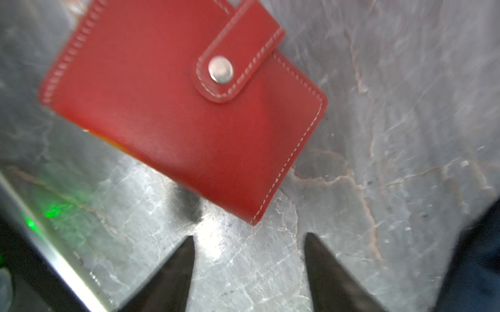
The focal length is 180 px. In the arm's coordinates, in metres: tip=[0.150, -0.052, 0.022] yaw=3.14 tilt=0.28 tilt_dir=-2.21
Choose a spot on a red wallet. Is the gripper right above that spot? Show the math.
Red wallet: pixel (169, 75)
Where the gripper would land: (242, 226)
Offset right in the picture ≈ -0.033 m
Offset up in the picture ≈ 0.083 m
Picture right, in the arm's axes = (cos(yaw), sin(yaw)) = (cos(3.14), sin(3.14)) = (-1.000, 0.002)
Picture up, in the arm's axes = (-sin(yaw), cos(yaw)) = (-0.002, -1.000)
Move = offset right · picture right + offset up · picture up = -0.033 · (-1.000, 0.002) + 0.083 · (-0.002, -1.000) = (0.033, -0.083) m
Target = tip + move = (0.150, -0.052) + (0.033, -0.083) = (0.183, -0.135) m
Distance to move = √(0.033² + (-0.083)²) = 0.089 m
Lined up (within 0.02 m)? 0.089 ≥ 0.02, so no
